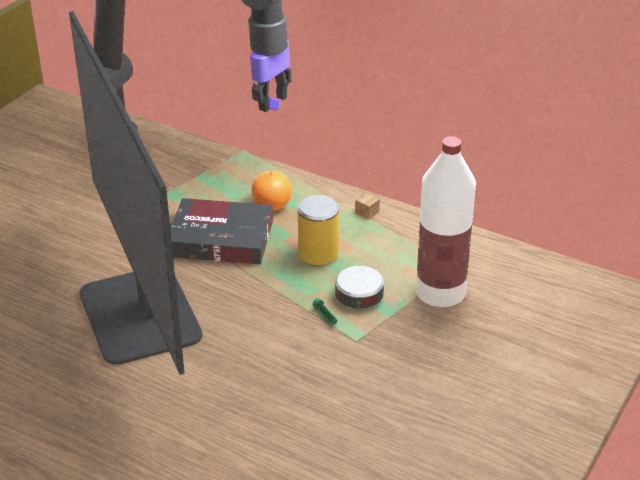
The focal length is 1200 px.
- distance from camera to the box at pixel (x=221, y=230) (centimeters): 220
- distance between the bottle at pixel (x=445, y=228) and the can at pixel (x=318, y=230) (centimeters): 25
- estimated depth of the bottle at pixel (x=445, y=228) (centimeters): 198
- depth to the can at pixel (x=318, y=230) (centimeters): 212
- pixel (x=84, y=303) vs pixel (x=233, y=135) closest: pixel (x=84, y=303)
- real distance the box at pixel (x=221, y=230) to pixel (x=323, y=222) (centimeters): 21
